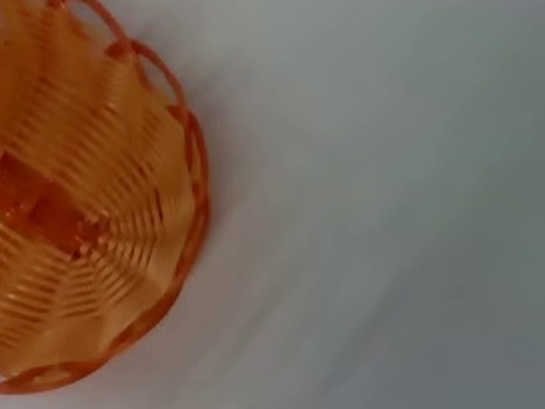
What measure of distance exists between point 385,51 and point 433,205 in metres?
0.043

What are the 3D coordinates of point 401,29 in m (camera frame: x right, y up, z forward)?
(0.034, 0.047, 0.330)

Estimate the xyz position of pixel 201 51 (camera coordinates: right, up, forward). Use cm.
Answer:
(-1.9, 4.2, 33.7)

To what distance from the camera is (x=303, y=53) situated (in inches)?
13.11

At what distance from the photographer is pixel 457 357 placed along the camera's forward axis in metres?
0.319

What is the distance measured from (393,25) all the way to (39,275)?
11.4 cm

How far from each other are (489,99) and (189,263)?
0.294 ft

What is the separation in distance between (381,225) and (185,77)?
0.220 feet

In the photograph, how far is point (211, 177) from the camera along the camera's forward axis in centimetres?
33.3

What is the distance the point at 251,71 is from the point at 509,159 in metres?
0.073

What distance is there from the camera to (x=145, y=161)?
0.308 metres

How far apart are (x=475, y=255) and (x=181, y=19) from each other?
10.2 centimetres

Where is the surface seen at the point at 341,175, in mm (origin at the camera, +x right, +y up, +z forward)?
(18, 8, 328)

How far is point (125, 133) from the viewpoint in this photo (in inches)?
12.05

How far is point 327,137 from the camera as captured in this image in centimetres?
33.0

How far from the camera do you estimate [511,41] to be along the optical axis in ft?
1.068

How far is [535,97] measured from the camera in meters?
0.323

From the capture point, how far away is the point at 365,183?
0.327 metres
